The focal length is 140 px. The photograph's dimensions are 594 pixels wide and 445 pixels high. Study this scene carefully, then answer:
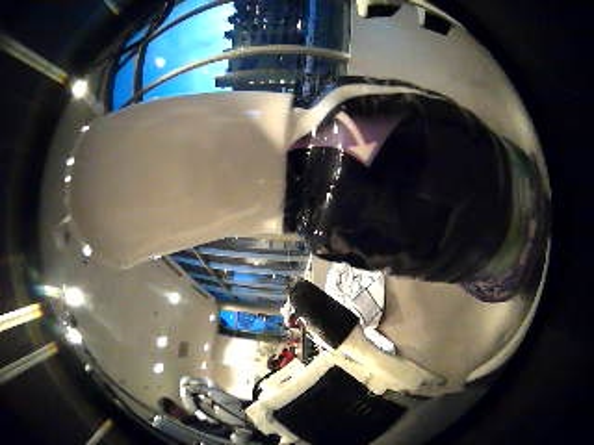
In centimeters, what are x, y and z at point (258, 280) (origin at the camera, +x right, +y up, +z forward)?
(-138.2, -229.8, 487.8)

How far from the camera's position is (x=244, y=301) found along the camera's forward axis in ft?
18.531

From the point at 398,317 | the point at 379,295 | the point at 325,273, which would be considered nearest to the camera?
the point at 398,317

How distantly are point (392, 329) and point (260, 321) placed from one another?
7164mm

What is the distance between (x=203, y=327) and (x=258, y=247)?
4.391 m

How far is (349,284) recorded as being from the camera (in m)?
0.319

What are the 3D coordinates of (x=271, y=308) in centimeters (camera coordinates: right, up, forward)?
(-107.3, -396.5, 552.5)

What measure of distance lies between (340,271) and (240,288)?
19.971 feet

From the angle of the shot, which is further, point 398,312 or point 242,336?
point 242,336

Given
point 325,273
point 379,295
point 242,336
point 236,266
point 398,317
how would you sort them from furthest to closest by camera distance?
point 242,336 → point 236,266 → point 325,273 → point 379,295 → point 398,317

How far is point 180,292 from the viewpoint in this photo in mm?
3414

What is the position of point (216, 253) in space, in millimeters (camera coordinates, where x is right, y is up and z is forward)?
(-2148, -917, 3420)

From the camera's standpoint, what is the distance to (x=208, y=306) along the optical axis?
190.32 inches

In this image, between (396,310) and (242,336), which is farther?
(242,336)

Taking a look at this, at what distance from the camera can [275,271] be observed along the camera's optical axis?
4.077 metres

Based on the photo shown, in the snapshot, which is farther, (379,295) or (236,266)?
(236,266)

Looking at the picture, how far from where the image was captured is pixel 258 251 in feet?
11.986

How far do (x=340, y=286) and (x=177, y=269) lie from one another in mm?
5200

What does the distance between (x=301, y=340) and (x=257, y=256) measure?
8.443 feet

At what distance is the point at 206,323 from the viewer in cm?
429.1

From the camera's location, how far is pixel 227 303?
548.1 cm

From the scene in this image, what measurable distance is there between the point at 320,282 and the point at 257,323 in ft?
21.891

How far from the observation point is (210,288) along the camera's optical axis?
4.738 meters
